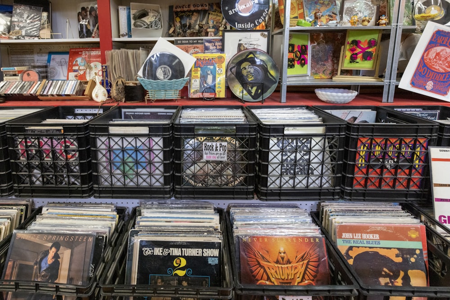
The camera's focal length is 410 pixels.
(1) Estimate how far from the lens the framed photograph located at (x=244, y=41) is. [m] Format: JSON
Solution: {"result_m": 2.32}
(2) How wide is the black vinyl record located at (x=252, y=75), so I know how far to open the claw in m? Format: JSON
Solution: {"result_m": 0.28}
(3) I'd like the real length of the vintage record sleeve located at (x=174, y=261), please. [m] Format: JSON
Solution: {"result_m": 0.35}
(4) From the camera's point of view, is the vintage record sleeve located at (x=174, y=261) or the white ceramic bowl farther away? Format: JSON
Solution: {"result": "white ceramic bowl"}
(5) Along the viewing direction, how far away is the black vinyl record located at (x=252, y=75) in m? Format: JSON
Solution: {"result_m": 2.15}
